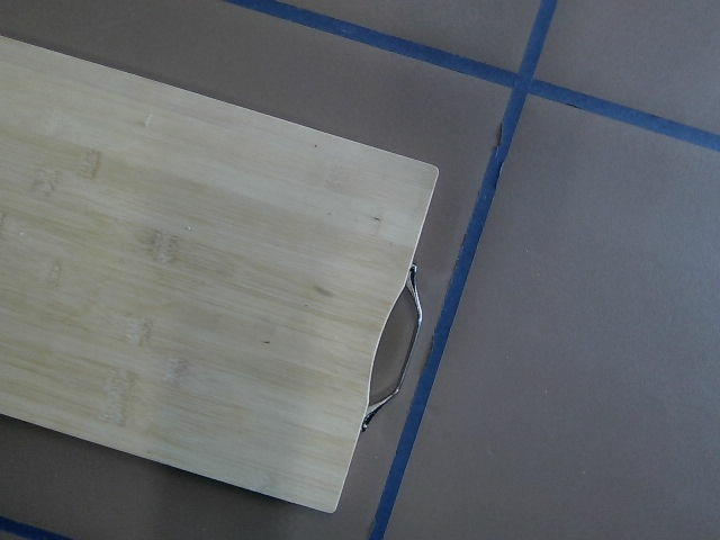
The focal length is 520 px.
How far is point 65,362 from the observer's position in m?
0.339

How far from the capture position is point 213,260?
1.099 ft

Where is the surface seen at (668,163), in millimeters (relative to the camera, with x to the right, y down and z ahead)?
(203, -69, 342)

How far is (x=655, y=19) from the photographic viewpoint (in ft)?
1.109

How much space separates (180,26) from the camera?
0.342 meters

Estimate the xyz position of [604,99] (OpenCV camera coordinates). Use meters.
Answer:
(0.160, -0.111, 0.341)

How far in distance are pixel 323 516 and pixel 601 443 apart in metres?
0.195

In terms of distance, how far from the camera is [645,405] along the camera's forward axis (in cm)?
35.0

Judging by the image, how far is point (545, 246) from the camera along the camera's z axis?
34.6 cm

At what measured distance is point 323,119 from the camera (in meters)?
0.343

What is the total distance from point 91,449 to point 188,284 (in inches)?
5.26

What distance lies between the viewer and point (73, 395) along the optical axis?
0.340 meters

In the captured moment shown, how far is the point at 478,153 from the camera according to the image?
0.343 m

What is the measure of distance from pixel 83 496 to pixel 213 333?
148 millimetres

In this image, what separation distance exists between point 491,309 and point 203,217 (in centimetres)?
19.8

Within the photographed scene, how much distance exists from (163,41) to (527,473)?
0.378 m

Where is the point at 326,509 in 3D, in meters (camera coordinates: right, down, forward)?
(-0.023, 0.159, 0.344)

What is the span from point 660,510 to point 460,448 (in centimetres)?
14.4
